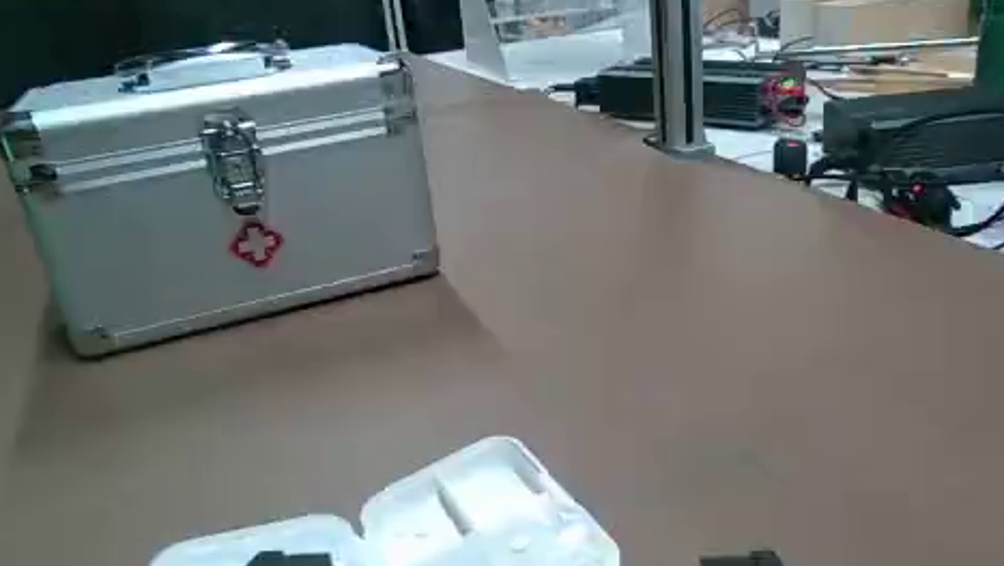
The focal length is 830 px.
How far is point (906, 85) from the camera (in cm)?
112.7
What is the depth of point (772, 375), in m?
0.449
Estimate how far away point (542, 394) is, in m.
0.453
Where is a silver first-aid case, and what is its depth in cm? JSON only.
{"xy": [209, 188], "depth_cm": 52.5}
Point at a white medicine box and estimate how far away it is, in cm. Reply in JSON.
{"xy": [476, 564], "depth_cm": 30.5}
